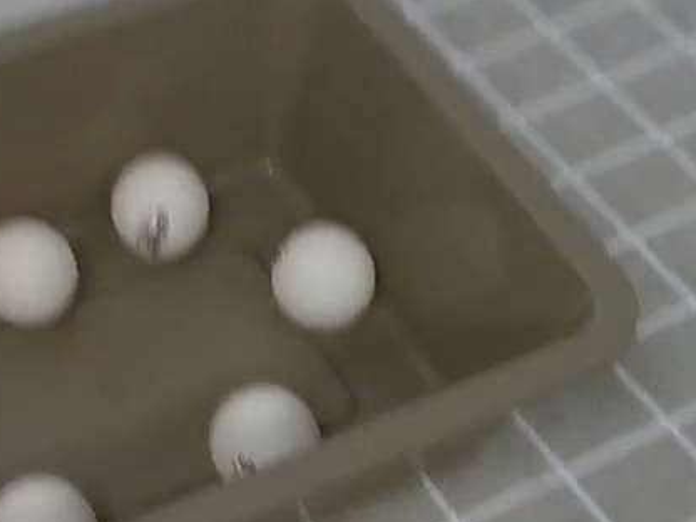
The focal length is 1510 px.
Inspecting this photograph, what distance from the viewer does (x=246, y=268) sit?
0.61 metres

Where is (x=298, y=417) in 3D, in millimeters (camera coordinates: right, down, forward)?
(-17, 55, 538)

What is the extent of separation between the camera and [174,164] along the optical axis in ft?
1.96

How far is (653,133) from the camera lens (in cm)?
69.6

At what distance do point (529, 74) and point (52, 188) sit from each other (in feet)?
0.76

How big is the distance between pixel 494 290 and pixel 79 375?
0.16 m

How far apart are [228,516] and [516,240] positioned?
159 millimetres

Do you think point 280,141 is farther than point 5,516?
Yes

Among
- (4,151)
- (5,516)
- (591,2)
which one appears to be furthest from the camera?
(591,2)

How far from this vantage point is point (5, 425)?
54.5 cm

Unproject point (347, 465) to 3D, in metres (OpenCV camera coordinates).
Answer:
(0.000, 0.061, 0.451)

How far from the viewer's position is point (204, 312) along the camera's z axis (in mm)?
593

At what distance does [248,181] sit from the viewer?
25.40 inches

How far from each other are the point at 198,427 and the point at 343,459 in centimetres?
11.9

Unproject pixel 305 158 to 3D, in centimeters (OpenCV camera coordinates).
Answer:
(-1.8, -4.3, 63.7)

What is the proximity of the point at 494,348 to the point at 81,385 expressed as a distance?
152mm

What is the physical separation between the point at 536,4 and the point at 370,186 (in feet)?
0.60

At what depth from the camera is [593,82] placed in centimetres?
71.2

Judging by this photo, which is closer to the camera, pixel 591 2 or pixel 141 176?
pixel 141 176

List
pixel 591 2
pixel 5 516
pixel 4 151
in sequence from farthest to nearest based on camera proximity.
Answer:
pixel 591 2 > pixel 4 151 > pixel 5 516

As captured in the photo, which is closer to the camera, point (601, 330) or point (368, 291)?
point (601, 330)

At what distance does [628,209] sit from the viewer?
26.16 inches

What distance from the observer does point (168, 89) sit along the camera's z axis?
24.02 inches
